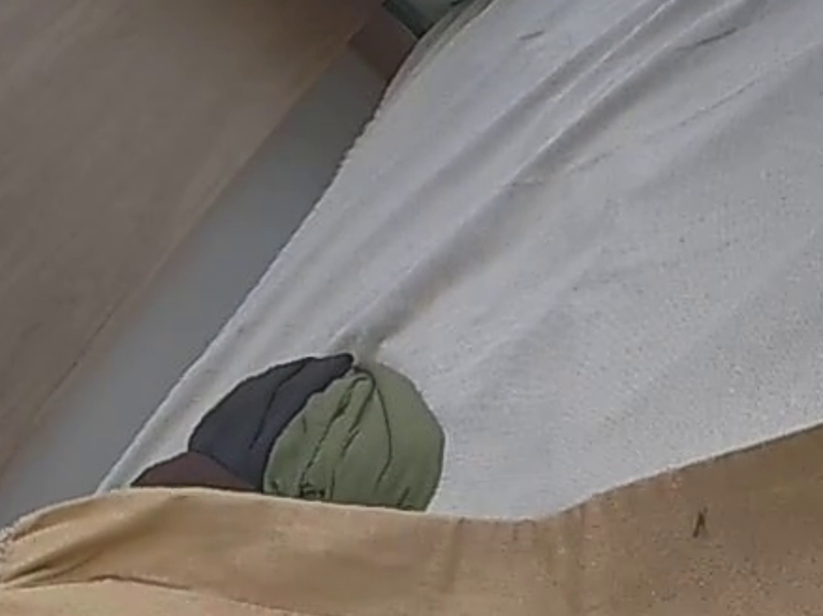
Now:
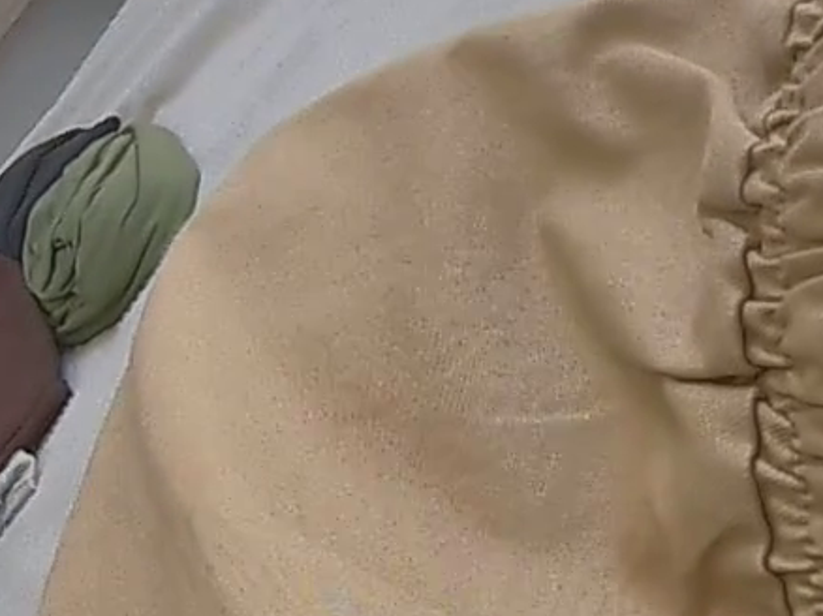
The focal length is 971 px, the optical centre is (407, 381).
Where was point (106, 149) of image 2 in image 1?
[350, 392]
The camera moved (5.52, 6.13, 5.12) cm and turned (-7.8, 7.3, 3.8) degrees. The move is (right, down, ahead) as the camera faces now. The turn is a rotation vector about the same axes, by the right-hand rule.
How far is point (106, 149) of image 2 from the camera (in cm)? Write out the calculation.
Match in image 1: (350, 392)
Lens distortion: too large to triangulate
Depth ~ 51.2 cm
